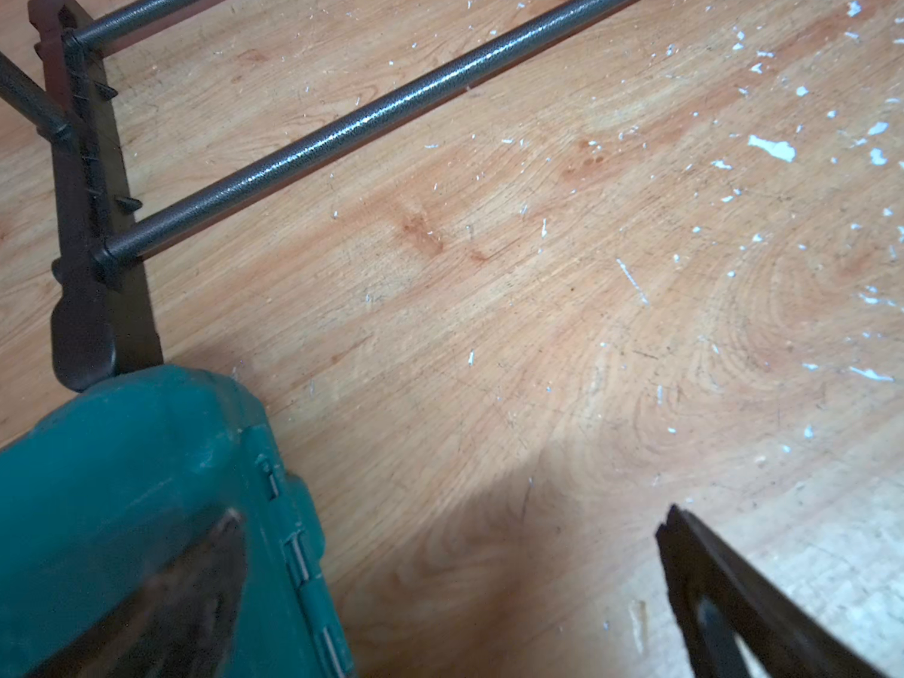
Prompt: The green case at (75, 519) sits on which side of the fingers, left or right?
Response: left

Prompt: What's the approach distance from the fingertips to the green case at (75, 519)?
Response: 0.9 cm

